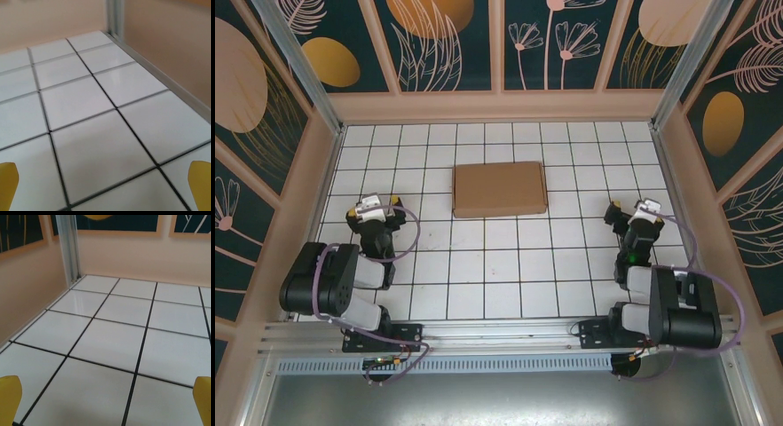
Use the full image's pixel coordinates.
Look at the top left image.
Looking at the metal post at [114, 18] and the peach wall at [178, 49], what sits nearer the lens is the peach wall.
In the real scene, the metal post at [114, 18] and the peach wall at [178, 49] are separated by 0.251 m, point to point.
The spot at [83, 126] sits 0.234 m from the camera.
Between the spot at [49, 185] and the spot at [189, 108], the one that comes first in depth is the spot at [49, 185].
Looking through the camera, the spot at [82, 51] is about 0.395 m away.
